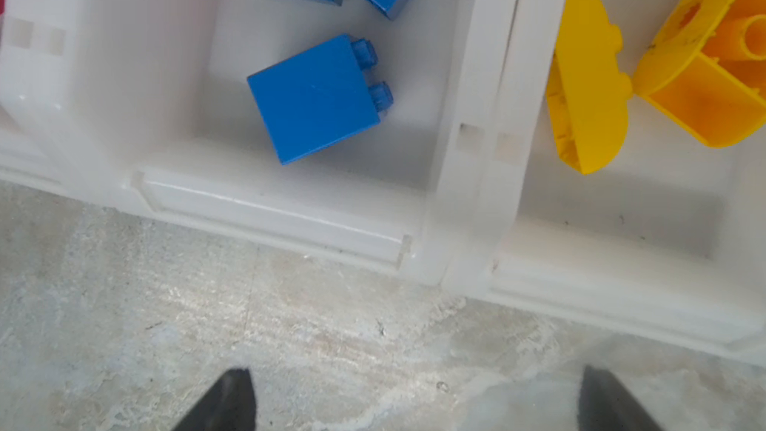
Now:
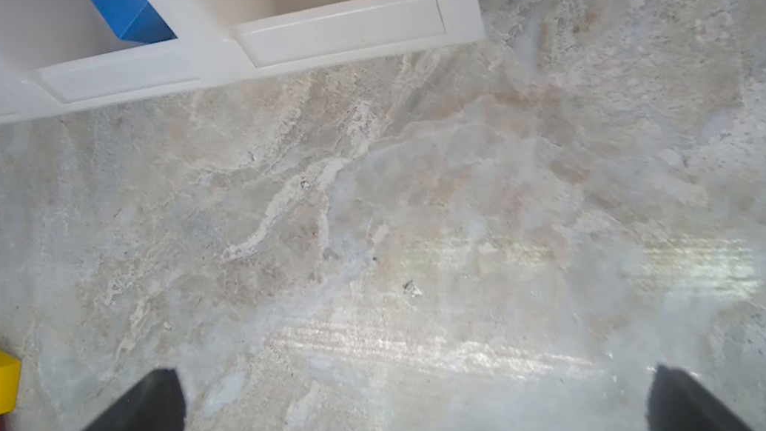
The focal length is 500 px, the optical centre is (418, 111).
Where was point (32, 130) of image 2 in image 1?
hidden
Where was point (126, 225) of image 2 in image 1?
[163, 347]
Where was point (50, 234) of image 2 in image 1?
[28, 316]
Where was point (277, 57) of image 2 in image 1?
[522, 295]
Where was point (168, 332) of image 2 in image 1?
out of view
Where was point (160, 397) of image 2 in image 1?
on the gripper
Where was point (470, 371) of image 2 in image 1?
out of view
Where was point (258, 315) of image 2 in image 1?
out of view
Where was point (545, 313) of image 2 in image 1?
out of view
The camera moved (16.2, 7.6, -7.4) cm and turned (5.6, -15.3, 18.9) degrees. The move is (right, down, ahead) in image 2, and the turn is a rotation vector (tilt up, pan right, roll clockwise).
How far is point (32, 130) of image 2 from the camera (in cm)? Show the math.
Match in image 1: hidden, so can't triangulate
Depth ≈ 31.8 cm
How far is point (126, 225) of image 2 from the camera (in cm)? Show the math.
Match in image 1: (163, 347)
Lens distortion: small, but non-square pixels can throw off triangulation
Depth ≈ 29.7 cm
